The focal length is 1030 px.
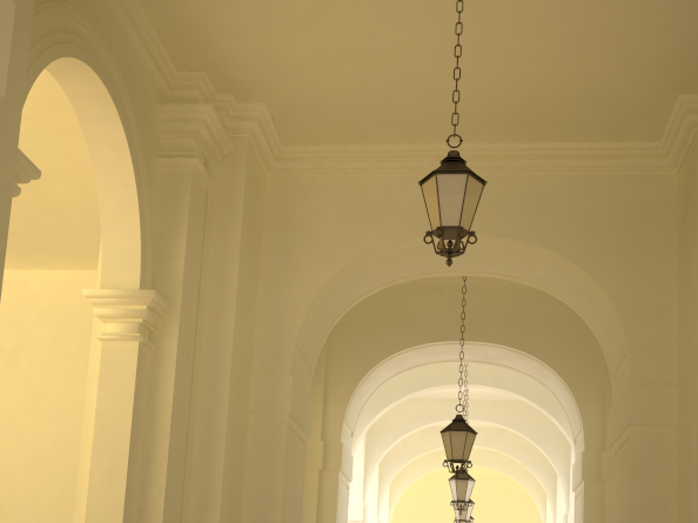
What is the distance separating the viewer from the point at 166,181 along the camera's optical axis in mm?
10171

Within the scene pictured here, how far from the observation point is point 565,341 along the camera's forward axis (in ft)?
51.0

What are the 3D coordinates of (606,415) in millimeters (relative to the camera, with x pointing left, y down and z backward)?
(-3768, 2242, -15029)

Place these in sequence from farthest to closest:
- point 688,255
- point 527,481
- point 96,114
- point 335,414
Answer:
point 527,481
point 335,414
point 688,255
point 96,114

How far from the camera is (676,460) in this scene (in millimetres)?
10437

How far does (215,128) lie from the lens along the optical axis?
10.5m

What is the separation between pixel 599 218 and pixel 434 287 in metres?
4.92

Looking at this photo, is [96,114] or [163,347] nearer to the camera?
[96,114]

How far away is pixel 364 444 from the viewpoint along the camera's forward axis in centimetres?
2428

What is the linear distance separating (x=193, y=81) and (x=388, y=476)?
19.3 metres

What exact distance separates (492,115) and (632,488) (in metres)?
4.07

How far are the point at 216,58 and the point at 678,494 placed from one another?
621cm

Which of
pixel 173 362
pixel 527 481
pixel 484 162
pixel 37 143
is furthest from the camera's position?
pixel 527 481

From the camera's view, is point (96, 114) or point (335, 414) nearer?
point (96, 114)

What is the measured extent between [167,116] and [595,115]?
14.1 feet

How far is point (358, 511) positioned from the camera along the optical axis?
23876 mm

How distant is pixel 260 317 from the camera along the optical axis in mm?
11472

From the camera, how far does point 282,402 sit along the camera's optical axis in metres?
11.1

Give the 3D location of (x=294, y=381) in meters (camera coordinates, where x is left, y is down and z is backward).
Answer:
(0.60, 1.31, -11.27)

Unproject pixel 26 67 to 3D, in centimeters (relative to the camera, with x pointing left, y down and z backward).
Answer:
(198, -117, -652)

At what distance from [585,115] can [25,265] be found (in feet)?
31.9

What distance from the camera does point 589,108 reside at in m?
10.8

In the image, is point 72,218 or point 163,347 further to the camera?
point 72,218
